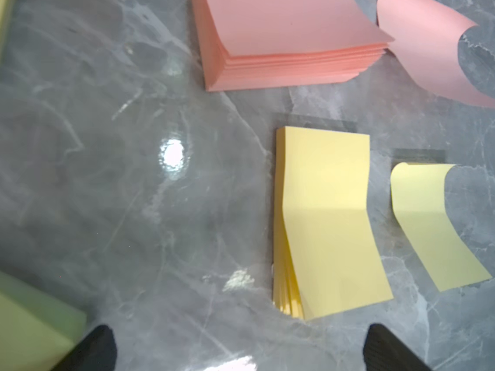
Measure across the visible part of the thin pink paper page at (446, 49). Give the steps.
True size ≈ 5.0 cm
Opposite edges: (427, 90), (463, 15)
Size in the image = √((463 - 427)² + (90 - 15)²) = 83 px
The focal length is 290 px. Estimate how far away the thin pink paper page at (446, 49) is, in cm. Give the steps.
Distance from the camera = focal length × true size / size in the image = 290 × 5.0 / 83 = 17.5 cm
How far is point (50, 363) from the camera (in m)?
0.08
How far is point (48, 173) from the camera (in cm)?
9.8
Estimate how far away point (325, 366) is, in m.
0.15
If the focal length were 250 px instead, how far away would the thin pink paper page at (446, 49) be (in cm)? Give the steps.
Distance from the camera = focal length × true size / size in the image = 250 × 5.0 / 83 = 15.1 cm
